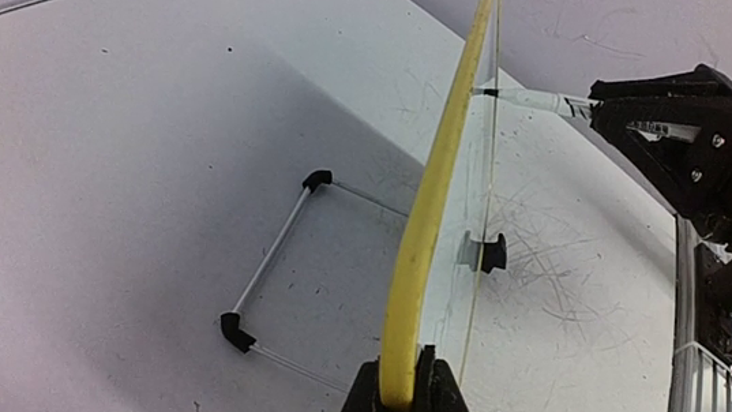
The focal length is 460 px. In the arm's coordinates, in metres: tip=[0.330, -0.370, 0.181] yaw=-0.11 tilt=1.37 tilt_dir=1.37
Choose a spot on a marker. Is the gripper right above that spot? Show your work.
Marker: pixel (536, 101)
Going straight down, the gripper lands: below the image
Offset right in the image ≈ 0.062 m
Offset up in the image ≈ 0.139 m
Image right, in the arm's axes = (cos(yaw), sin(yaw)) = (cos(-0.11), sin(-0.11)) = (0.994, -0.110)
Image up, in the arm's axes = (-sin(yaw), cos(yaw)) = (0.110, 0.994)
Move = offset right · image right + offset up · image up = 0.062 · (0.994, -0.110) + 0.139 · (0.110, 0.994) = (0.077, 0.131) m
Target = tip + move = (0.330, -0.370) + (0.077, 0.131) = (0.407, -0.239) m
Distance to move = √(0.077² + 0.131²) = 0.152 m
Lined up (within 0.02 m)? 0.152 ≥ 0.02, so no
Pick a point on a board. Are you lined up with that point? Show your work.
Board: pixel (440, 183)
Going straight down, the gripper lands: below the image
Offset right in the image ≈ -0.009 m
Offset up in the image ≈ 0.027 m
Image right, in the arm's axes = (cos(yaw), sin(yaw)) = (cos(-0.11), sin(-0.11)) = (0.994, -0.110)
Image up, in the arm's axes = (-sin(yaw), cos(yaw)) = (0.110, 0.994)
Move = offset right · image right + offset up · image up = -0.009 · (0.994, -0.110) + 0.027 · (0.110, 0.994) = (-0.006, 0.028) m
Target = tip + move = (0.330, -0.370) + (-0.006, 0.028) = (0.324, -0.342) m
Distance to move = √((-0.006)² + 0.028²) = 0.029 m
Lined up (within 0.02 m)? 0.029 ≥ 0.02, so no
